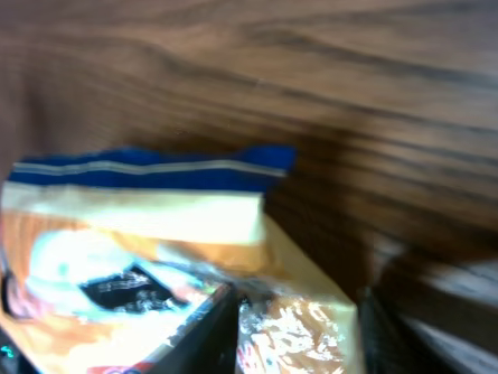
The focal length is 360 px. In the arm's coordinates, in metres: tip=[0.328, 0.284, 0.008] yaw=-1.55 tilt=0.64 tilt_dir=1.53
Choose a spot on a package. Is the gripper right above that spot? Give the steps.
Package: pixel (139, 233)
Spot straight below the gripper: (298, 304)
Gap right in the image: about -0.045 m
Gap up in the image: about 0.012 m
Image right, in the arm's axes = (cos(yaw), sin(yaw)) = (cos(-1.55), sin(-1.55)) = (0.021, -1.000)
Image up, in the arm's axes = (-sin(yaw), cos(yaw)) = (1.000, 0.021)
Move = gap right * image right + gap up * image up = -0.045 * (0.021, -1.000) + 0.012 * (1.000, 0.021) = (0.011, 0.045) m
Target = tip + move = (0.328, 0.284) + (0.011, 0.045) = (0.339, 0.329) m
Length of the move = sqrt(0.011^2 + 0.045^2) = 0.046 m
Lined up (within 0.02 m)? 0.046 >= 0.02, so no
